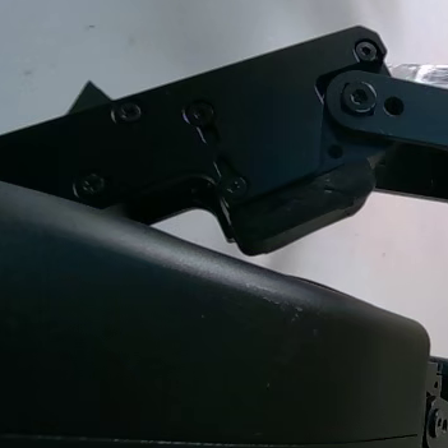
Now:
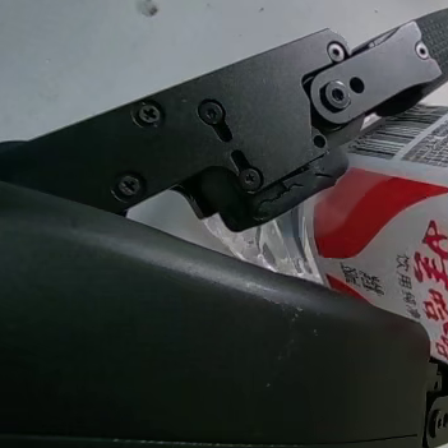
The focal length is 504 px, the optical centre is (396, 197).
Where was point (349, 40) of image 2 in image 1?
hidden
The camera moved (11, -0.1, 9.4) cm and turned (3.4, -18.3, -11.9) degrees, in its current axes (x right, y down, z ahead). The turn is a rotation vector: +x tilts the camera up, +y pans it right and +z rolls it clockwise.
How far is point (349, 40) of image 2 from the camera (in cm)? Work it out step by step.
Match in image 1: hidden, so can't triangulate
Depth ≈ 19.1 cm
